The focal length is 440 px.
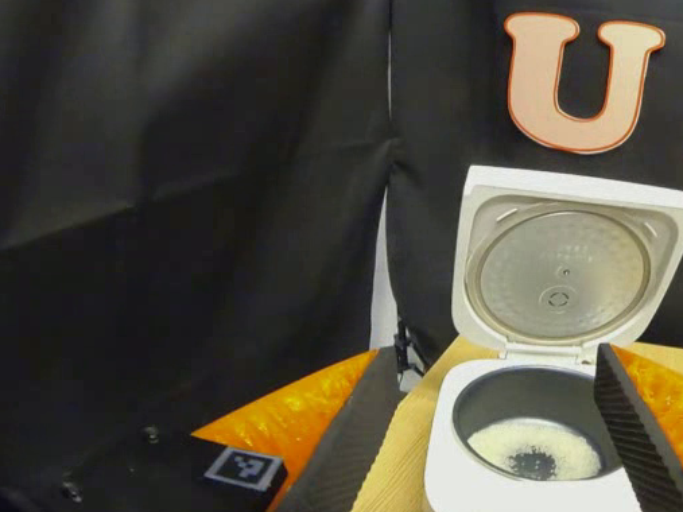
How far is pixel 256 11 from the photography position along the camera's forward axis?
593 millimetres

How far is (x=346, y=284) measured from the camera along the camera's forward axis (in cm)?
110.8

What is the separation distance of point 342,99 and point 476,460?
0.793 m

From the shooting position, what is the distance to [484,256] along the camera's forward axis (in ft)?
1.374

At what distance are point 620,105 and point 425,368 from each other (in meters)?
1.050

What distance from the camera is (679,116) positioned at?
0.564 m

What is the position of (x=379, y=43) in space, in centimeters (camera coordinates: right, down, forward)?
(5.9, -55.5, 89.4)

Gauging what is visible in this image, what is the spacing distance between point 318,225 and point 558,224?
0.615m

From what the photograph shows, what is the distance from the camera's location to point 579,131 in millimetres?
721

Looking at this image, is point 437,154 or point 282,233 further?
point 437,154

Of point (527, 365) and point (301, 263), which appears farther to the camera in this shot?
point (301, 263)

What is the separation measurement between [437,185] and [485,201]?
675mm

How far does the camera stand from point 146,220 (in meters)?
0.560

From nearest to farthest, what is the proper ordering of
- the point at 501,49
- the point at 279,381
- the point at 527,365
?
the point at 527,365 → the point at 501,49 → the point at 279,381

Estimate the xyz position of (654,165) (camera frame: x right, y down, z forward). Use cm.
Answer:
(58.6, -18.3, 63.9)

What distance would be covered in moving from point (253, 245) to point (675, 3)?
3.131 feet

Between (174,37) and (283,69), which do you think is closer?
(174,37)

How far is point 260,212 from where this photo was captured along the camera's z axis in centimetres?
77.4

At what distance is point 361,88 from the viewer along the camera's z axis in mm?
900

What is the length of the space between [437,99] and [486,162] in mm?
211

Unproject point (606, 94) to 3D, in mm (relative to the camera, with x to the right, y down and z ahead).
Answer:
(497, -347, 651)

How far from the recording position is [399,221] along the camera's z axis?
111.1 centimetres

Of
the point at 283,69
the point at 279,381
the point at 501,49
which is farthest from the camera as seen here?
the point at 279,381
